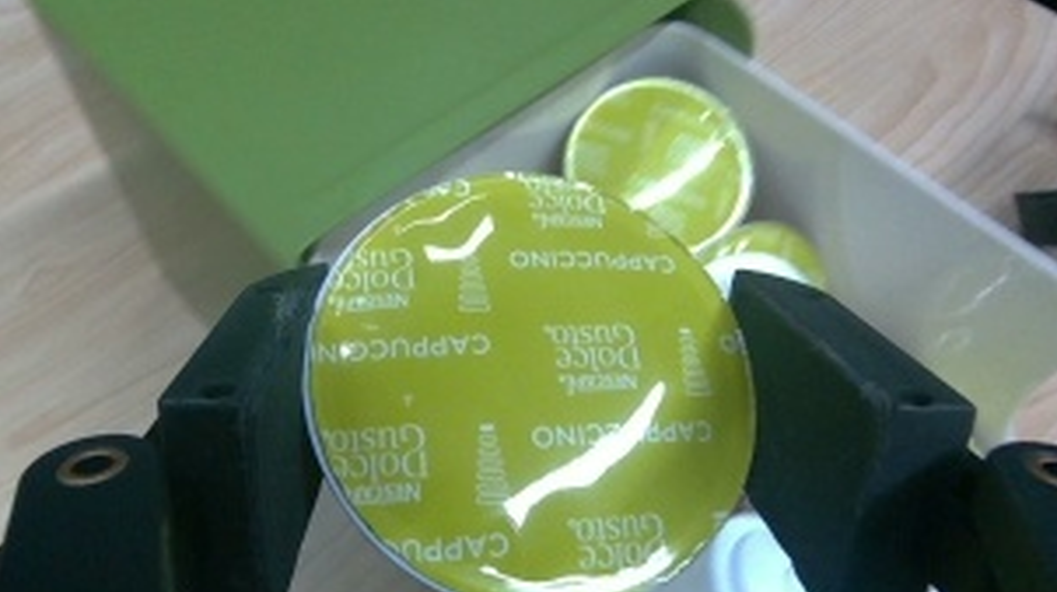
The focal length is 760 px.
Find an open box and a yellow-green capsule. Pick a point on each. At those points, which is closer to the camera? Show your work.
Open box: pixel (925, 257), depth: about 19.5 cm
Yellow-green capsule: pixel (530, 387), depth: about 7.7 cm
Depths: 7.7 < 19.5
Answer: yellow-green capsule
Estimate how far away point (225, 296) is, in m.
0.219
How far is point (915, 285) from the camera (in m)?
0.201
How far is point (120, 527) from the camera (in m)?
0.061
